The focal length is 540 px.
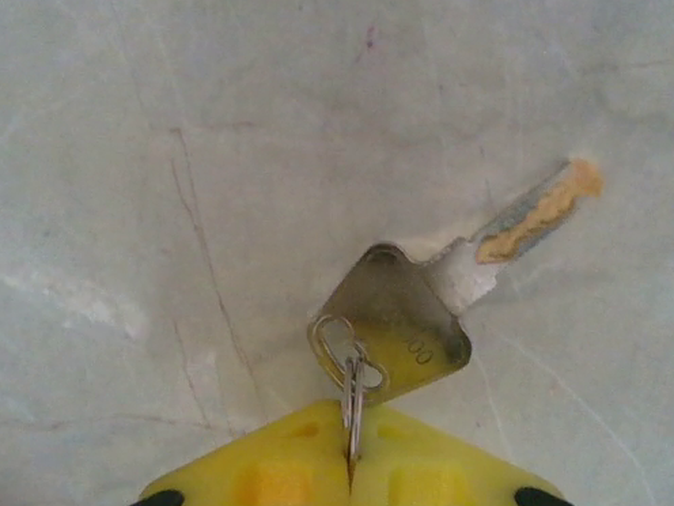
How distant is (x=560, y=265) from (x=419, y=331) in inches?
1.05

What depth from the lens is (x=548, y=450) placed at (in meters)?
0.109

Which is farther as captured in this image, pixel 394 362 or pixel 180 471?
pixel 394 362

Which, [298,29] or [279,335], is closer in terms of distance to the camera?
[298,29]

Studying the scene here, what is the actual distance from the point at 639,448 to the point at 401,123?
86 millimetres

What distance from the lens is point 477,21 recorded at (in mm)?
73

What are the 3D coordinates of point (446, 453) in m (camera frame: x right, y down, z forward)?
(0.015, 0.027, 0.073)

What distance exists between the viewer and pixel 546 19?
0.074m

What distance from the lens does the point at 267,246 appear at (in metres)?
0.085

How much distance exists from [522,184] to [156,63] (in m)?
0.058

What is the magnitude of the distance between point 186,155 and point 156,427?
51 mm

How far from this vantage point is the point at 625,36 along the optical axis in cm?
7.6

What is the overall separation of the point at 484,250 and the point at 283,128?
3.8 centimetres

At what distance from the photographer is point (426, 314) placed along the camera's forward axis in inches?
3.57

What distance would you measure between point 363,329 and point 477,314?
0.020 m

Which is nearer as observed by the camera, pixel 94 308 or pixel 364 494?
pixel 364 494

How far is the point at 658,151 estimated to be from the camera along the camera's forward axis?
0.084 metres

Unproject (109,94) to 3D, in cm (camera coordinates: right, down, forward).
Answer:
(-3.2, -2.2, 7.3)

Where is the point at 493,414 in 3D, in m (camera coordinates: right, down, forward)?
(0.030, 0.031, 0.104)

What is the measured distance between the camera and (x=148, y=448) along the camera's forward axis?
0.099 meters

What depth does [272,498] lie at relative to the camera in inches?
2.90
